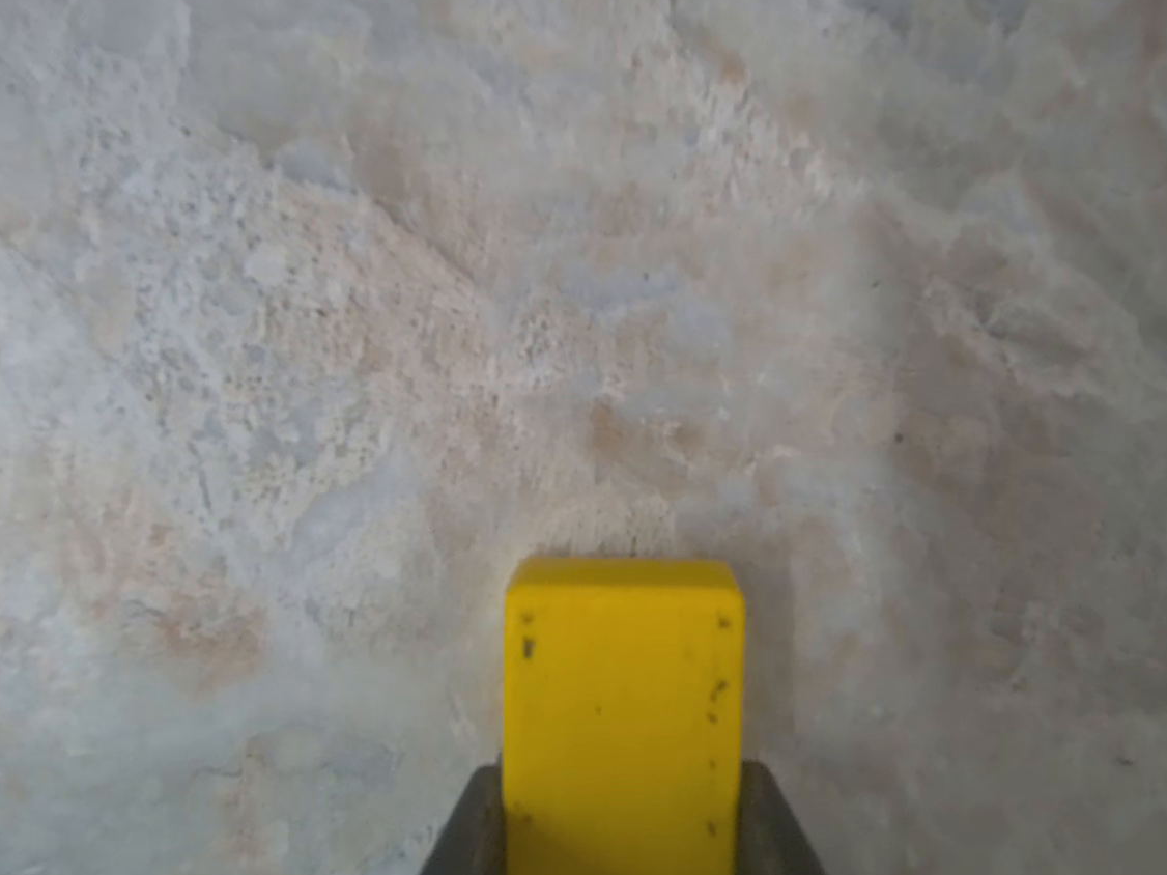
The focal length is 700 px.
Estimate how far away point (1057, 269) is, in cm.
11.4
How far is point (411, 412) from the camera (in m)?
0.098
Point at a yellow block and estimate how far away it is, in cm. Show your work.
Position in the image: (626, 633)
Edges: (502, 768), (738, 774)
Size in the image = √((738 − 502)² + (774 − 768)²) = 236 px
Actual size ≈ 2.7 cm
Depth = focal length × actual size ÷ size in the image = 700 × 2.7 ÷ 236 = 8.0 cm
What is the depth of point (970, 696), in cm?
11.5
